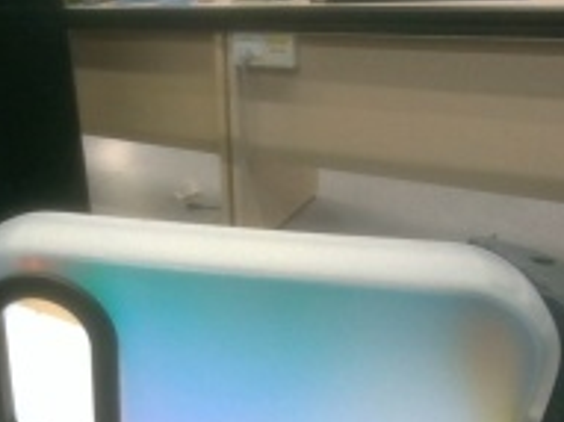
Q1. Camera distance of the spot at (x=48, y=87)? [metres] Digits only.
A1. 1.39

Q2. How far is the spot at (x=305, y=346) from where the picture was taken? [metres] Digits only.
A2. 0.08

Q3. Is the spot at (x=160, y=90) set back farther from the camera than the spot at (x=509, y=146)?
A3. Yes

